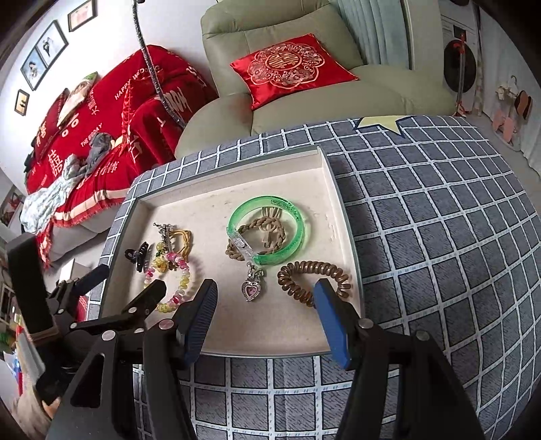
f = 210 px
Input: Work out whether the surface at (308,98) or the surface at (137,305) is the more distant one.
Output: the surface at (308,98)
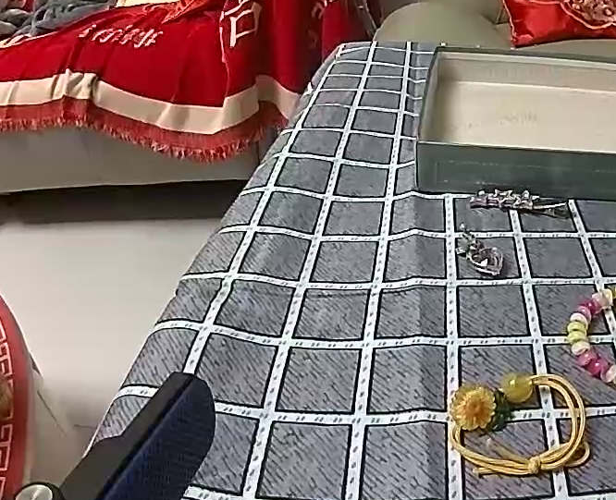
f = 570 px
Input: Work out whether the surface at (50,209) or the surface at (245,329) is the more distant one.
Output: the surface at (50,209)
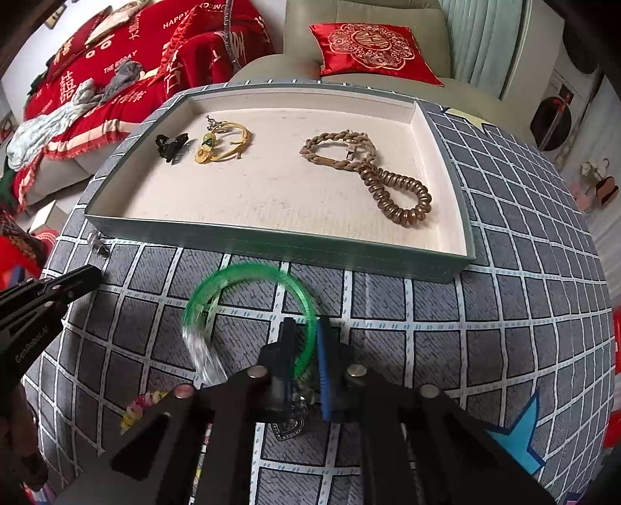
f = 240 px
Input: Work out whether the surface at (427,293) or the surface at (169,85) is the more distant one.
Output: the surface at (169,85)
